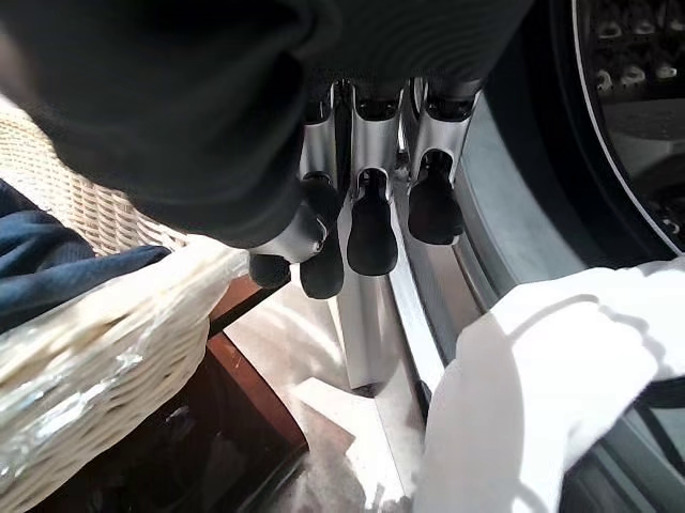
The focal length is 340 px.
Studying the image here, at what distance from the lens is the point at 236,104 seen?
0.051 m

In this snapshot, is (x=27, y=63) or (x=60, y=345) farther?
(x=60, y=345)

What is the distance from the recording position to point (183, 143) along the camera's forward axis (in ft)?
0.169

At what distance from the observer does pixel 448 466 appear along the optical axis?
0.119 m

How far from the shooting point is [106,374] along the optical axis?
0.414ft

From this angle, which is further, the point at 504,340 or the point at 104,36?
the point at 504,340

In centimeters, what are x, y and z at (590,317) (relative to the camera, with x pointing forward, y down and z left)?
(11.7, 1.5, -9.1)

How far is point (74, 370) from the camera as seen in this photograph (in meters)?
0.117

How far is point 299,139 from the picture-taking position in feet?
0.225

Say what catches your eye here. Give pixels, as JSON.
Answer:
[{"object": "white garment", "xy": [534, 362]}]

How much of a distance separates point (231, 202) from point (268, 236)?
0.68 inches

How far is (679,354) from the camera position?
111 mm

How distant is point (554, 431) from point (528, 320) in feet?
0.115

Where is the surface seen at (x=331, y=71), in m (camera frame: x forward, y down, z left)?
(0.062, -0.037, -0.001)

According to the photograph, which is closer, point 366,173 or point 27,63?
point 27,63

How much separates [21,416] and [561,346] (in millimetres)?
182

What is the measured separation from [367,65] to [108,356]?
12.6 cm

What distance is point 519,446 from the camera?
10.6 cm
